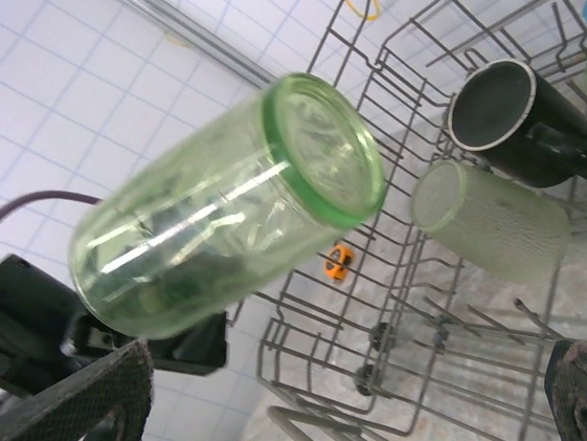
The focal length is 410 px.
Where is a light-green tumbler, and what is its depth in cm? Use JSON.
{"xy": [215, 220], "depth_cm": 15.2}
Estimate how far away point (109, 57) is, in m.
0.707
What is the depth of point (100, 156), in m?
0.693
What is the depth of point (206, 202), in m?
0.151
